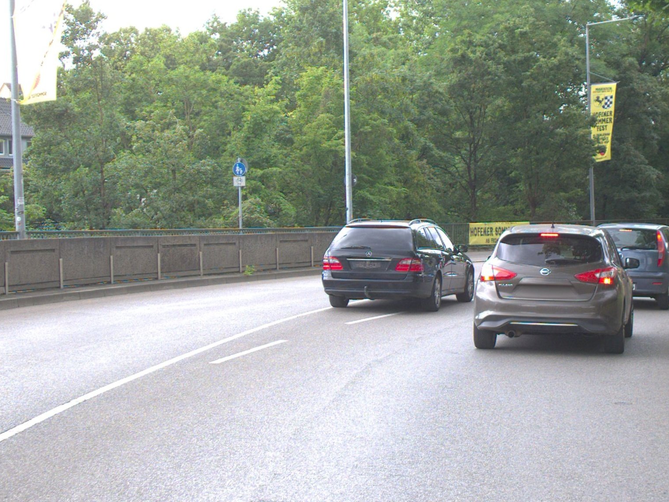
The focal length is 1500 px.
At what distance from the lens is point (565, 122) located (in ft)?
219

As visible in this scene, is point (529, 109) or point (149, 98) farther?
point (529, 109)

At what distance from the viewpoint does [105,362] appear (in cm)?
1577

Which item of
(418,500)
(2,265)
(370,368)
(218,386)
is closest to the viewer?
(418,500)

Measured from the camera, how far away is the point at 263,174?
5246 centimetres

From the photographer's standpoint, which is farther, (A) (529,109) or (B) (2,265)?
(A) (529,109)

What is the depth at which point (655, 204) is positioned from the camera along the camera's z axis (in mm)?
76536

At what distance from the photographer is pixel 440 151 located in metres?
64.1

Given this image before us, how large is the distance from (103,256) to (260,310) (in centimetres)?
472

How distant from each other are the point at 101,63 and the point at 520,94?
86.9 feet

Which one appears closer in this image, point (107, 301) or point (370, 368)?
point (370, 368)

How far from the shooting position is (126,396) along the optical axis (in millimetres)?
12818

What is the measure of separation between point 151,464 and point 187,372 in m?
5.39

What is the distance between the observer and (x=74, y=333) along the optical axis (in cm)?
1925

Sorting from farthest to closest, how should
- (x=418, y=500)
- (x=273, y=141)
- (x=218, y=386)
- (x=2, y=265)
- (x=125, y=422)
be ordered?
(x=273, y=141)
(x=2, y=265)
(x=218, y=386)
(x=125, y=422)
(x=418, y=500)

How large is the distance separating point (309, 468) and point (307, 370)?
588cm

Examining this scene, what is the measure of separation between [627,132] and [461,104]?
14.0m

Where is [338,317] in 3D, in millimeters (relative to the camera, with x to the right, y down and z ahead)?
(63, 1008, 22656)

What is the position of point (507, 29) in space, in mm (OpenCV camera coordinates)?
(8350, -10649, 72450)

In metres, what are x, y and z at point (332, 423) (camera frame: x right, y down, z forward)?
(-0.01, 1.32, 11.51)

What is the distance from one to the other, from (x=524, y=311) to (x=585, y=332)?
2.39ft

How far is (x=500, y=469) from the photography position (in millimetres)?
9626

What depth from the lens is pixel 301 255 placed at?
37040mm
